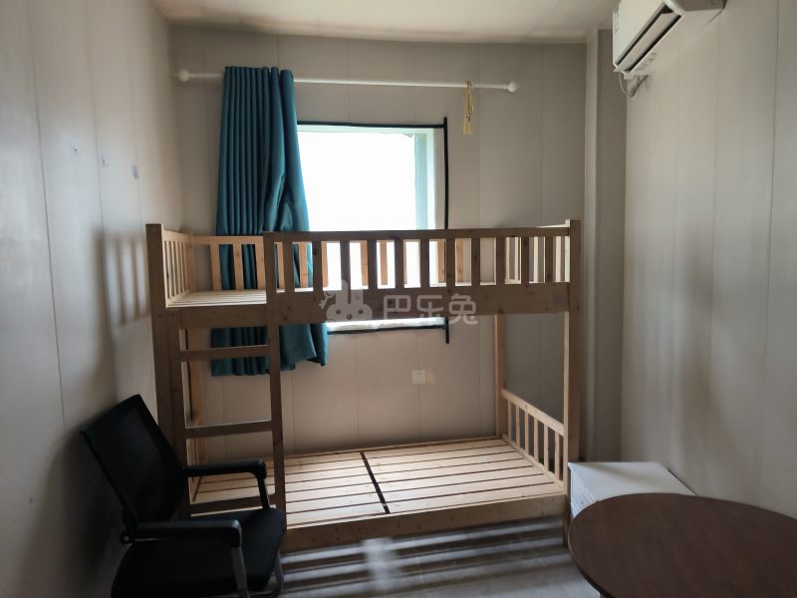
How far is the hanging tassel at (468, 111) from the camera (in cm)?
349.4
